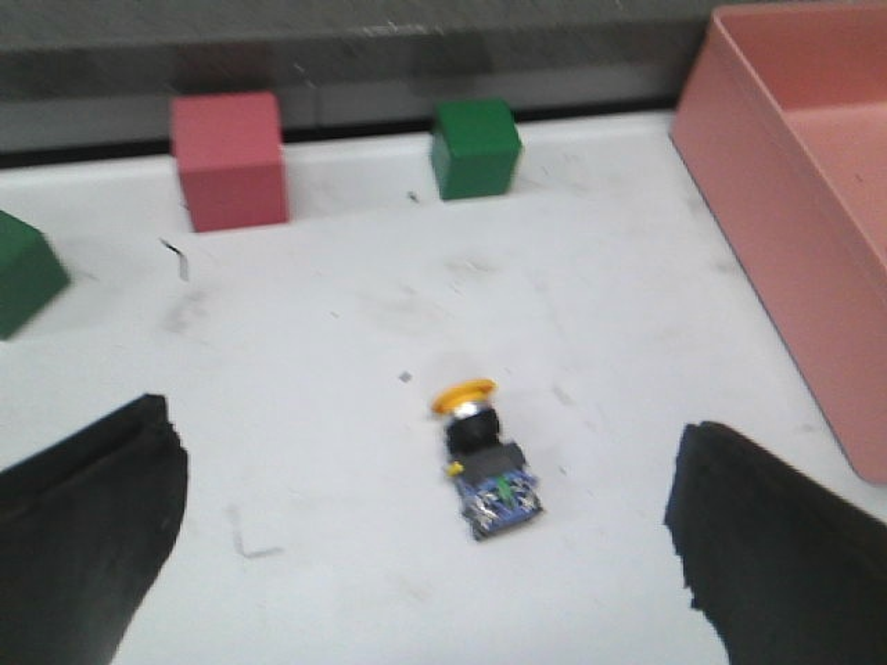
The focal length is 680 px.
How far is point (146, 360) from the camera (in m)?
0.38
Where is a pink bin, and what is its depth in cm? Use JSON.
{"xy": [780, 128], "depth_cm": 39.8}
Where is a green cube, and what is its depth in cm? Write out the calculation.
Pixel: (476, 148)
Opposite edges: (473, 102), (479, 196)
Span in the image = sqrt((479 - 473)**2 + (196 - 102)**2) = 94 px
Actual span ~ 6.1 cm
Distance = focal length * actual span / span in the image = 680 * 6.1 / 94 = 44.1 cm
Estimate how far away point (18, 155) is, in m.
0.44
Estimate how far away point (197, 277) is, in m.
0.41
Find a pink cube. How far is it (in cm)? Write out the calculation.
Pixel: (226, 135)
Opposite edges: (222, 94), (235, 227)
Span in the image = sqrt((235 - 222)**2 + (227 - 94)**2) = 134 px
Actual span ~ 7.9 cm
Distance = focal length * actual span / span in the image = 680 * 7.9 / 134 = 40.1 cm
